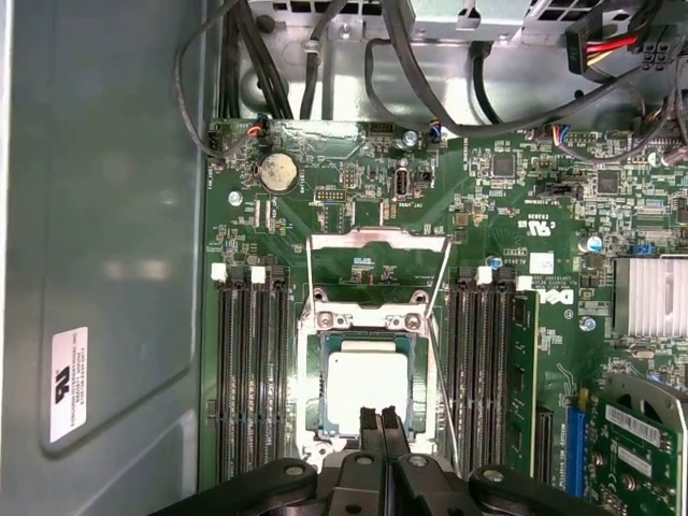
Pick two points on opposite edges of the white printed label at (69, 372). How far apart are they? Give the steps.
True size ≈ 3.0 cm
Edge pixels: (68, 433), (70, 330)
Size in the image = sqrt((70 - 68)^2 + (433 - 330)^2) = 103 px
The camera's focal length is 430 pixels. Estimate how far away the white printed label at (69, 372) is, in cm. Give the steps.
Depth = focal length * true size / size in the image = 430 * 3.0 / 103 = 12.5 cm
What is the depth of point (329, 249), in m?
0.235
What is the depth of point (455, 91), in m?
0.249
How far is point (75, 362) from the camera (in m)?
0.125
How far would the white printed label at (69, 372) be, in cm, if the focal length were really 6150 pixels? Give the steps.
Depth = focal length * true size / size in the image = 6150 * 3.0 / 103 = 179.1 cm
